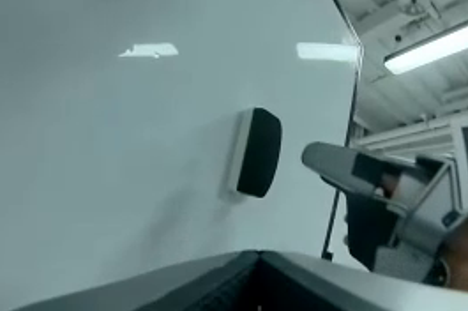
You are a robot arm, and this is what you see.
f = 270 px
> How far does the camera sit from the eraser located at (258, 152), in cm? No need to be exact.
33 centimeters
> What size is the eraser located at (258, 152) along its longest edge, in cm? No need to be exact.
11 centimeters
